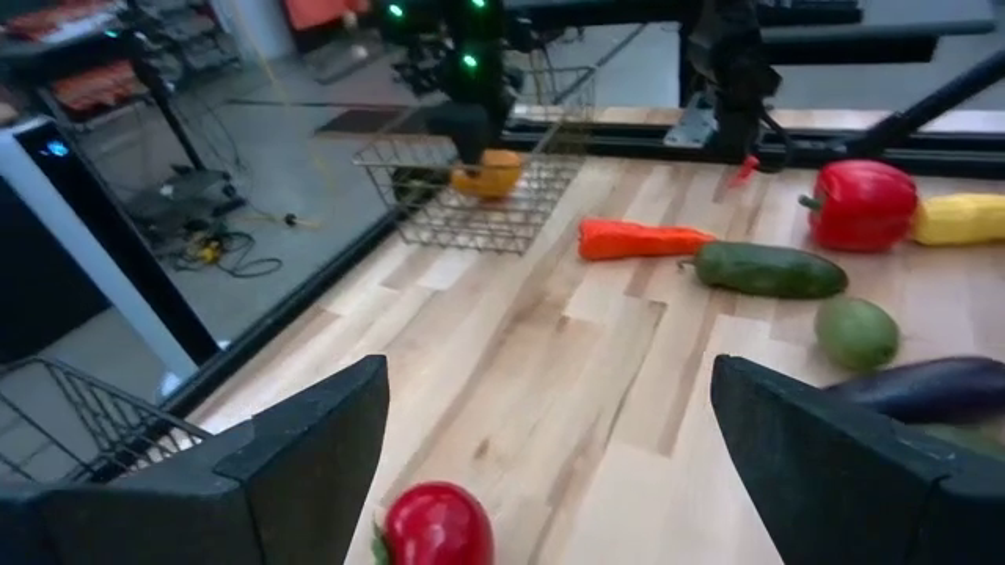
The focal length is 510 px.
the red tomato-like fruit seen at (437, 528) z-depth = 27.1 cm
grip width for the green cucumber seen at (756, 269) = 4.4 cm
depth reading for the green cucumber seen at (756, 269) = 44.4 cm
